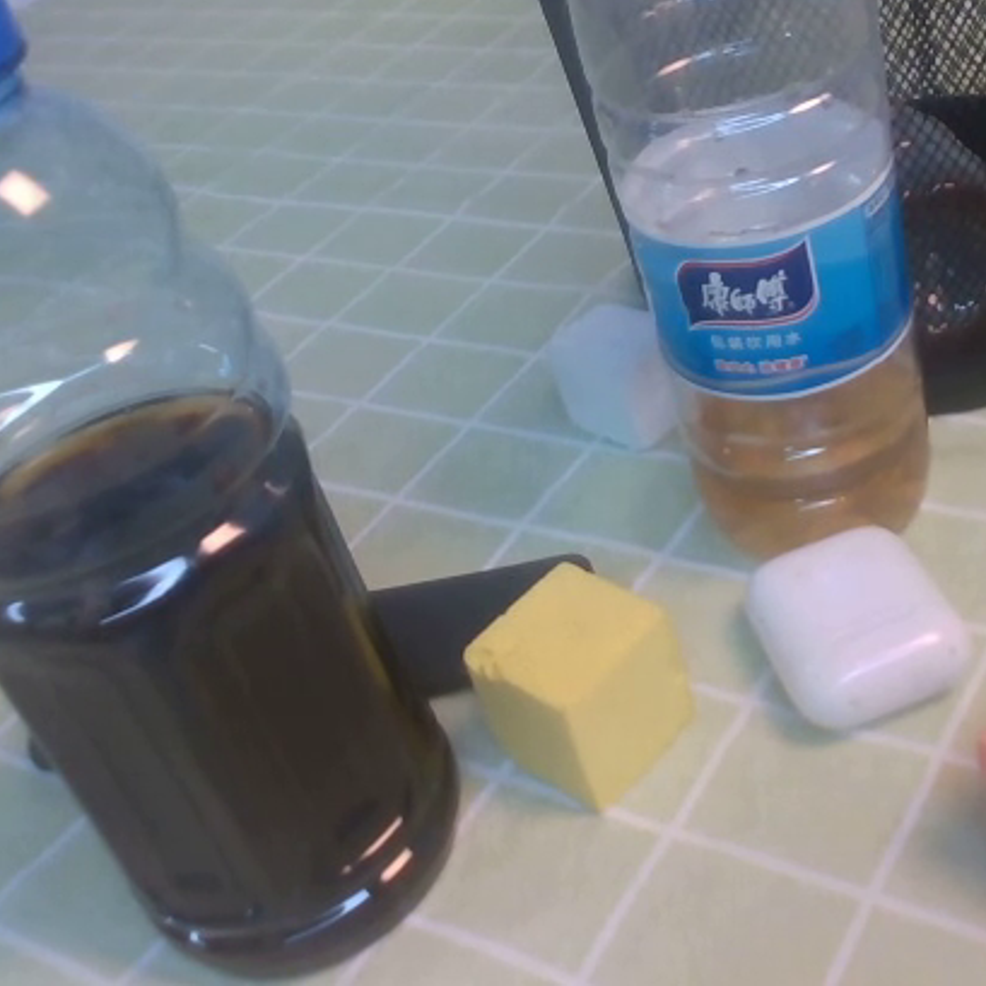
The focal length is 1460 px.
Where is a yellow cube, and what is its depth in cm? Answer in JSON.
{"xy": [579, 678], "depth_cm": 36.7}
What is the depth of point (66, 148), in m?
0.266
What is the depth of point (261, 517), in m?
0.293
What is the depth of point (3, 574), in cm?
27.3
